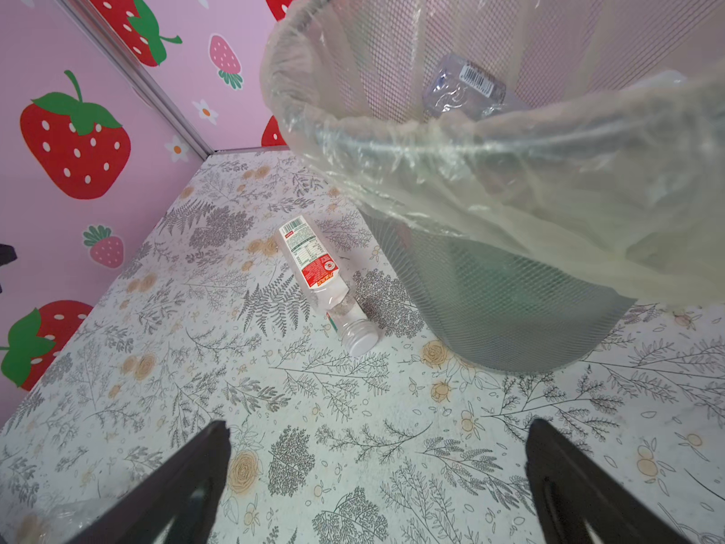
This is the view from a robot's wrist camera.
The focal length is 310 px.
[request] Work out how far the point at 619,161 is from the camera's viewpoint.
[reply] Approximately 65 mm.
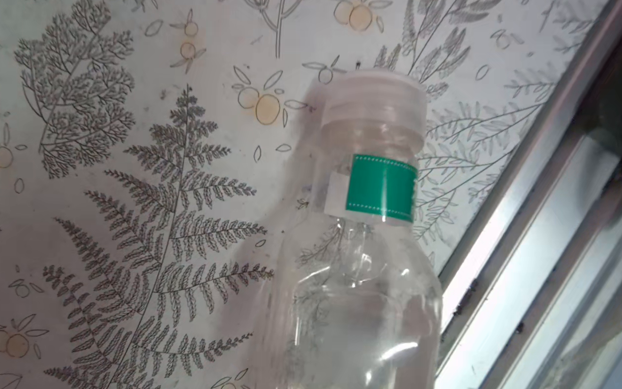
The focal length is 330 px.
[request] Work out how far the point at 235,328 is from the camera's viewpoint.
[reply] Approximately 152 mm.
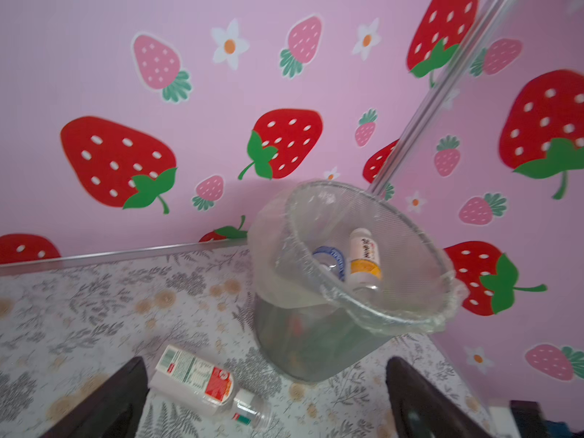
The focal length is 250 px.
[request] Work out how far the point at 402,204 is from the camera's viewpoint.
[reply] Approximately 795 mm.
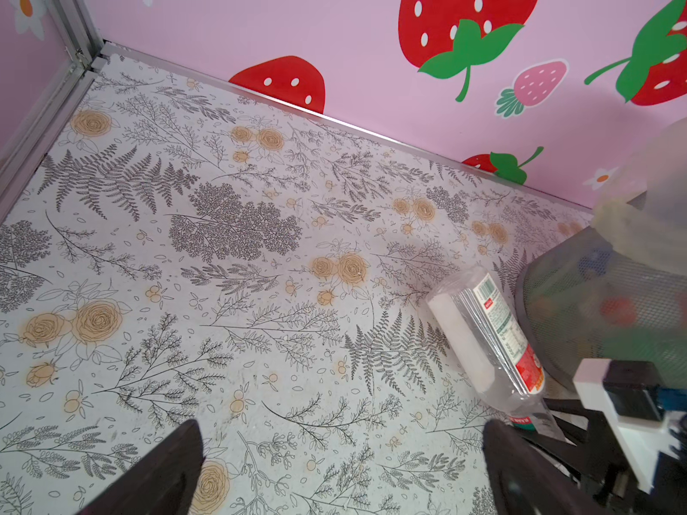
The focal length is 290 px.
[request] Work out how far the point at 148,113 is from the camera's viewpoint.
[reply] Approximately 397 mm.
